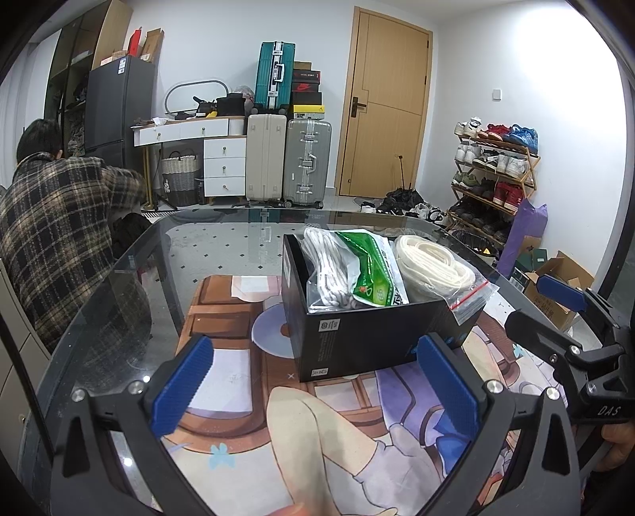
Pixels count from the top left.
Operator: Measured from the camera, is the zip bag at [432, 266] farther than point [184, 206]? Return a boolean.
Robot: False
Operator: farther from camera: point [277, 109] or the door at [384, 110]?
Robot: The door at [384, 110].
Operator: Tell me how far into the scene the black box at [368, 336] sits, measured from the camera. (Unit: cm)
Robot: Maybe 16.4 cm.
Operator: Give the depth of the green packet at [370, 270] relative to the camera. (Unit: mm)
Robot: I'd estimate 173 mm.
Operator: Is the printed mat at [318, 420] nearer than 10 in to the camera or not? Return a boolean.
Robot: True
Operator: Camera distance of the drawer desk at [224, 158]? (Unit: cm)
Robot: The camera is 168.4 cm from the drawer desk at [224, 158].
